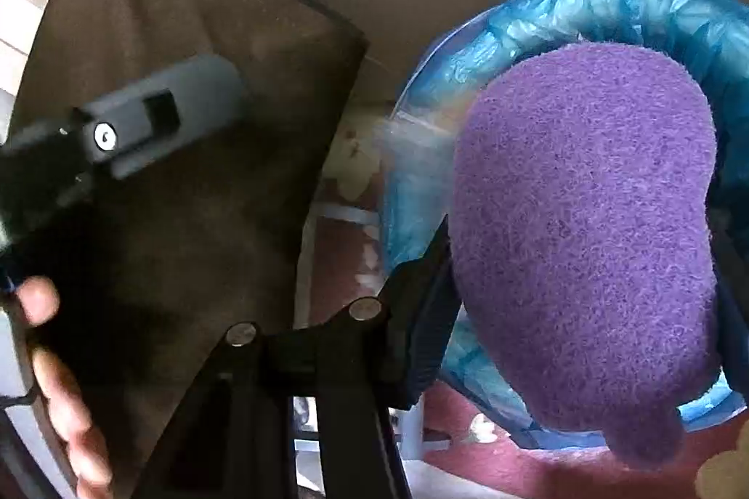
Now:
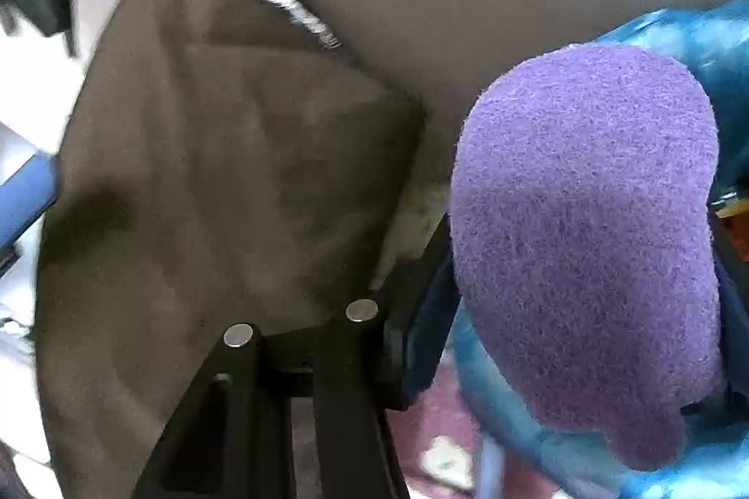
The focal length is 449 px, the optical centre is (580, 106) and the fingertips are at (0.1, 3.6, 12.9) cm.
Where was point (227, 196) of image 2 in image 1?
[178, 130]
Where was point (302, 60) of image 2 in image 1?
out of view
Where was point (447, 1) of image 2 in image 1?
out of view
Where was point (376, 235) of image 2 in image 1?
[316, 163]
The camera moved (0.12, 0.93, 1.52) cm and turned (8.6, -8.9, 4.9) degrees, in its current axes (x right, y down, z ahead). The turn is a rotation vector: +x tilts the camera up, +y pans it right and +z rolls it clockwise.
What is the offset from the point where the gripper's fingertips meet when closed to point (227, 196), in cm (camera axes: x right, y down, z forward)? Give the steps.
Same point in image 1: (178, 130)
Lens distortion: too large to triangulate
Estimated depth ≈ 16.9 cm
Right of the camera ≈ -17.7 cm
Down from the camera ≈ 4.5 cm
From the fingertips = (right, down, depth) - fingertips = (-17.7, 4.5, 16.9) - (0.1, 3.6, 12.9) = (-17.8, 0.9, 4.0) cm
Between the fingers? no
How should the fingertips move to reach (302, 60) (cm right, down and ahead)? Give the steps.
Same point in image 1: out of view, so can't triangulate
Estimated depth ≈ 22.3 cm
Right of the camera ≈ -16.1 cm
Down from the camera ≈ -2.6 cm
From the fingertips = (right, down, depth) - fingertips = (-16.1, -2.6, 22.3) - (0.1, 3.6, 12.9) = (-16.2, -6.2, 9.4) cm
Between the fingers? no
